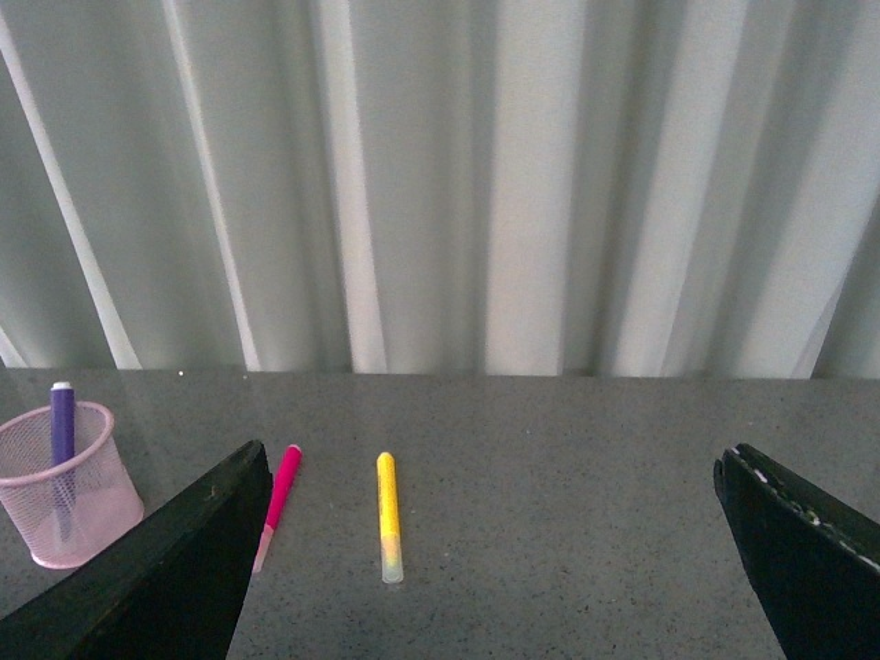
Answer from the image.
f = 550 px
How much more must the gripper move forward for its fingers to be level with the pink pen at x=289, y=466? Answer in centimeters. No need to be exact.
30 centimeters
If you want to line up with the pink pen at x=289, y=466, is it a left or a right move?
Left
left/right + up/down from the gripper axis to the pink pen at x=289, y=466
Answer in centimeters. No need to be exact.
Left 15 centimeters, then down 29 centimeters
